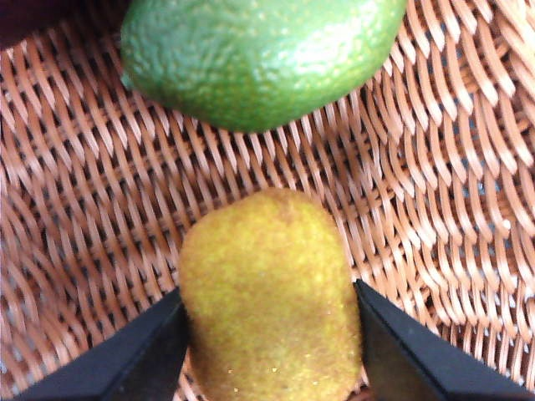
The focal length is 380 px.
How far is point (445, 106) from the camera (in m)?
0.119
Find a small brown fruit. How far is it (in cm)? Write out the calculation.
Position in the image: (269, 292)
Opposite edges: (187, 310), (353, 288)
Apparent size = √((353 - 187)² + (310 - 288)²) = 167 px
Real size ≈ 4.7 cm
Distance = focal length · real size / apparent size = 380 · 4.7 / 167 = 10.7 cm
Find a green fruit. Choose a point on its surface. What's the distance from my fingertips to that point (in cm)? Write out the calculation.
Where the fingertips would meet: pixel (276, 292), depth ≈ 12.3 cm
Green fruit: pixel (260, 54), depth ≈ 9.5 cm
Forward = object depth - fingertip depth = 9.5 - 12.3 = -2.8 cm
Right of the fingertips ≈ -0.4 cm
Down from the fingertips ≈ -6.6 cm
Total distance = √(forward² + right² + down²) = √((-2.8)² + (-0.4)² + (-6.6)²) = 7.2 cm
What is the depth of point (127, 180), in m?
0.140
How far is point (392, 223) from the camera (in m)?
0.153
